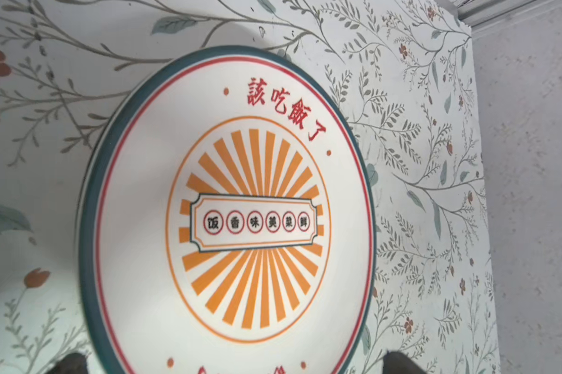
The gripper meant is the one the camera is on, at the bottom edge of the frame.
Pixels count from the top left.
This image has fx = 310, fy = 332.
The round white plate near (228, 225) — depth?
0.156 m from the camera.

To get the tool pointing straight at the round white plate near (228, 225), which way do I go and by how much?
Move 0.003 m left and 0.004 m up.

